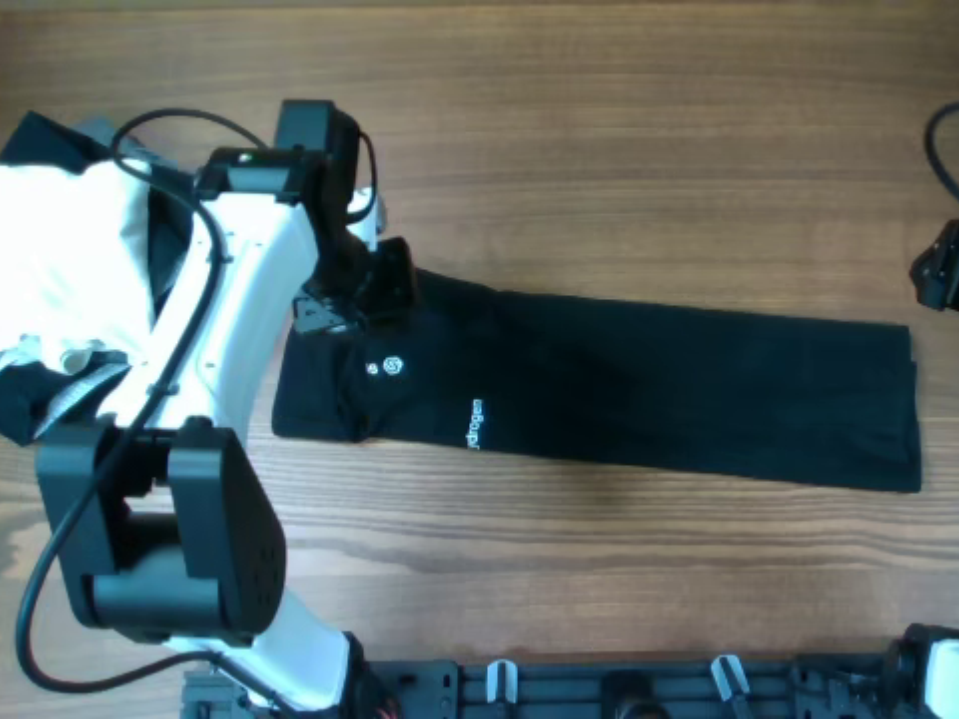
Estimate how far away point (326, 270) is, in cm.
66.6
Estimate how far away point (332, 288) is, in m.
0.699
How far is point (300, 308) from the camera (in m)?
0.748
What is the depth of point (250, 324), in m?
0.506
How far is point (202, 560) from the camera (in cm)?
44.7
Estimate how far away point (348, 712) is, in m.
0.693
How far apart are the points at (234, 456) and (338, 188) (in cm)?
24.0
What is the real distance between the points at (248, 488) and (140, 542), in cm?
6.6
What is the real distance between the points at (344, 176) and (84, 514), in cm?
32.2
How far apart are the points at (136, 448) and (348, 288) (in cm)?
26.9
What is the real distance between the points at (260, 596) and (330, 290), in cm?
28.4
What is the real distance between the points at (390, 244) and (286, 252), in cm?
20.9
